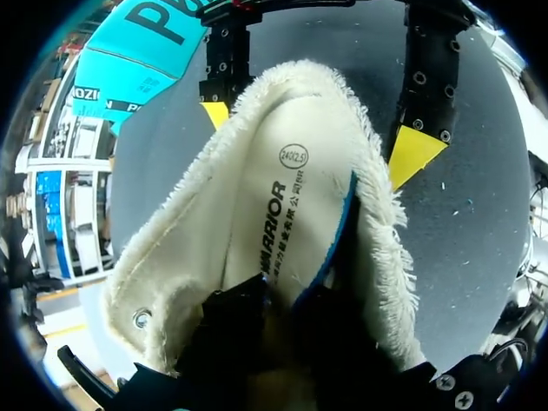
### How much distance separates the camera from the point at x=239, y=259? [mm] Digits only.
107

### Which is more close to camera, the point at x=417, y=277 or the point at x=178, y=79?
point at x=417, y=277

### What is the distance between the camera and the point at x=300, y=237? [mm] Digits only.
89

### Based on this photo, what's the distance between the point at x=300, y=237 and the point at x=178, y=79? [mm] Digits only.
246

